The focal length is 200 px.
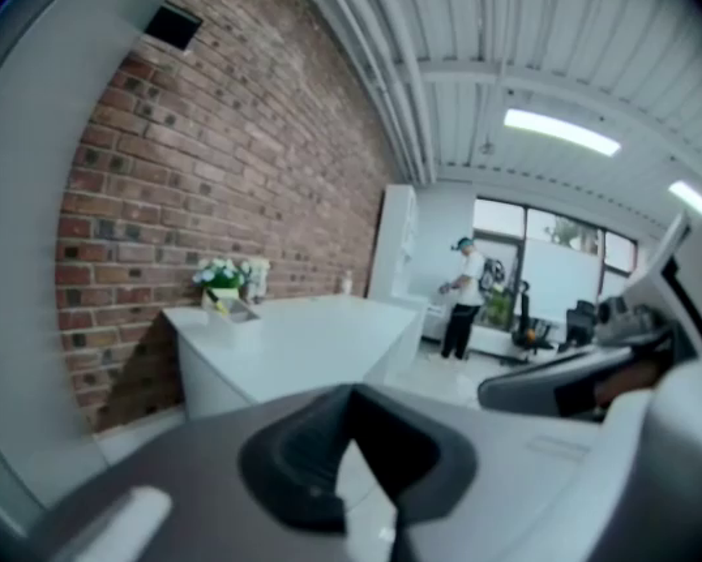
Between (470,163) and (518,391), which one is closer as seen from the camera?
(518,391)

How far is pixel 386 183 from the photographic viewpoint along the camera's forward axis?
2.089 metres

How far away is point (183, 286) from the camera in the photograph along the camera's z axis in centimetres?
52.5

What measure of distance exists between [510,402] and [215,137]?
89.0 centimetres

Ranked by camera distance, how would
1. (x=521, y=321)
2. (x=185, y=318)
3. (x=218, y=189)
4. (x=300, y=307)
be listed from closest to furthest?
1. (x=185, y=318)
2. (x=218, y=189)
3. (x=300, y=307)
4. (x=521, y=321)

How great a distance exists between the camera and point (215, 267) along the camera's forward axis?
536mm

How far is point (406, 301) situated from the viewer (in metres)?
1.889

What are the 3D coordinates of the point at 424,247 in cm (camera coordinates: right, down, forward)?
(113.6, -52.9, 292.0)

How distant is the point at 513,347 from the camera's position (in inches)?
93.89

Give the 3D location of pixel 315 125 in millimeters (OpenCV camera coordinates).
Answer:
(-191, -848, 908)

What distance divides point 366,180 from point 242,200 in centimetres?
121.8

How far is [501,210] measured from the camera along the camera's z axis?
263.2cm

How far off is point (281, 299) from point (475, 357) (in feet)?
9.264

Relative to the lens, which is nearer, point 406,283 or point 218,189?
point 218,189

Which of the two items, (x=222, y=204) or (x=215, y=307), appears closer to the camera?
(x=215, y=307)

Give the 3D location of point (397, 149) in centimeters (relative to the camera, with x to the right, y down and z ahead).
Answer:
(56.7, -161.7, 213.4)

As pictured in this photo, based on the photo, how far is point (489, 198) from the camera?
8.654ft

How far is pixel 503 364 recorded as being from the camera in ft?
7.572

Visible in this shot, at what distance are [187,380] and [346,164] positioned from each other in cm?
146.3

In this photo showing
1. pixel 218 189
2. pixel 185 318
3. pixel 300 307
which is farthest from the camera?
pixel 300 307

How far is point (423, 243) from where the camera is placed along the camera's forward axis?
115.12 inches

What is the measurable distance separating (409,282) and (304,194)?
2.369 m

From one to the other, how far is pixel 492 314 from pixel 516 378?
3.443m
